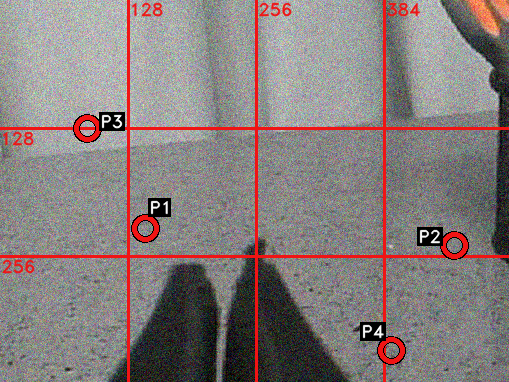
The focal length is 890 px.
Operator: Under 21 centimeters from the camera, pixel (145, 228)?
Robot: nope
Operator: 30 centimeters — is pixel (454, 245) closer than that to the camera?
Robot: nope
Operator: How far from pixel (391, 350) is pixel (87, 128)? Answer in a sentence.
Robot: Pixel (87, 128) and pixel (391, 350) are 33.7 centimeters apart.
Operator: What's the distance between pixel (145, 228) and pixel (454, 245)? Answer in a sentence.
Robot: Going straight from pixel (145, 228) to pixel (454, 245) covers 17.8 centimeters.
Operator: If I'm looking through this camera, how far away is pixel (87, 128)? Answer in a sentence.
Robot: In camera coordinates, pixel (87, 128) has a depth of 66.9 centimeters.
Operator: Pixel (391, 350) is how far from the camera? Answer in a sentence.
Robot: The depth of pixel (391, 350) is 41.4 centimeters.
